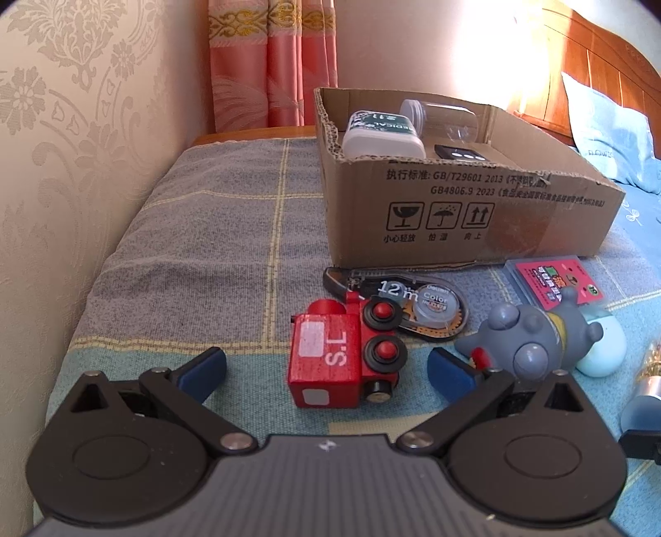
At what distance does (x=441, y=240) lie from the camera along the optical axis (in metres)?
0.18

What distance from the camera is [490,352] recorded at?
0.13 m

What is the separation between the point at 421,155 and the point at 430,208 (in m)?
0.07

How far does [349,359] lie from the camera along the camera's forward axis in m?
0.12

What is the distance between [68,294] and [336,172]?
0.20 metres

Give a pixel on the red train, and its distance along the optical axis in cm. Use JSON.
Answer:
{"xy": [345, 352], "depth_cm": 12.5}

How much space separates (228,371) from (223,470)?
10.2cm

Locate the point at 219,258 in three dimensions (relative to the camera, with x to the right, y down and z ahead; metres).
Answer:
(-0.073, -0.013, 0.200)

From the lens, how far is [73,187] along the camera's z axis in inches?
6.65

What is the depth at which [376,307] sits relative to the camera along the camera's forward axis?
138 mm

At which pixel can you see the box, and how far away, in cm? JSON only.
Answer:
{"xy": [474, 215], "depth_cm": 16.7}

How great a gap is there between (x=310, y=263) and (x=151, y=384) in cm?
13.4

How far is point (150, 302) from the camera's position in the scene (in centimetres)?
17.1

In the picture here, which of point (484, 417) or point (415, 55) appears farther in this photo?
point (415, 55)

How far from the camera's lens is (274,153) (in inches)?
12.71

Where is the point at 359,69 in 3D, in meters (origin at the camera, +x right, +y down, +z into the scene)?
(0.111, -0.706, 0.869)

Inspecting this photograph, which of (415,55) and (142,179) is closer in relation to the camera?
(142,179)

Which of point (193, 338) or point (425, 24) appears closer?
point (193, 338)

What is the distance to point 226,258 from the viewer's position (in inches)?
7.89
